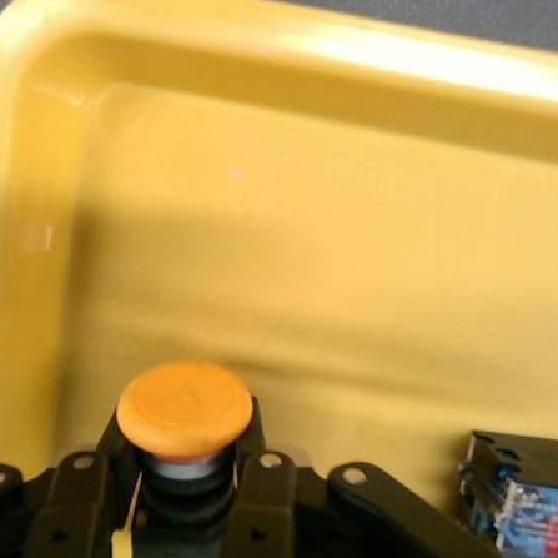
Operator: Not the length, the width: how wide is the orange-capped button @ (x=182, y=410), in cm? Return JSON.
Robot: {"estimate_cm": 3.6}
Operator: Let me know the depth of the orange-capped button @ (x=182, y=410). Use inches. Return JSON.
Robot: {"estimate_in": 5.0}
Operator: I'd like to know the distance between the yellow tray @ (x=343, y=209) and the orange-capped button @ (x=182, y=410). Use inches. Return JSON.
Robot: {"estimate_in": 3.3}
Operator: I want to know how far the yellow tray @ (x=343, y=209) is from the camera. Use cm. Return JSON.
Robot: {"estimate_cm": 15.9}
